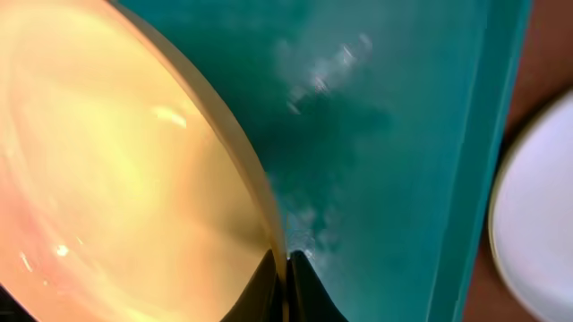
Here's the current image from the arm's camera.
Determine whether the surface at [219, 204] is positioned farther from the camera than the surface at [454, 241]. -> No.
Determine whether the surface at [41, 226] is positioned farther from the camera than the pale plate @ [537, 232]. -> No.
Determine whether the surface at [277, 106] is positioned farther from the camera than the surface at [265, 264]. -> Yes.
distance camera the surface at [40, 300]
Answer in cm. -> 15.9 cm.
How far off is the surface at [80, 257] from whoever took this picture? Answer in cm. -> 14.6 cm.
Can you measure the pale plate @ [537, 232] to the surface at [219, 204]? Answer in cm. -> 22.8 cm.
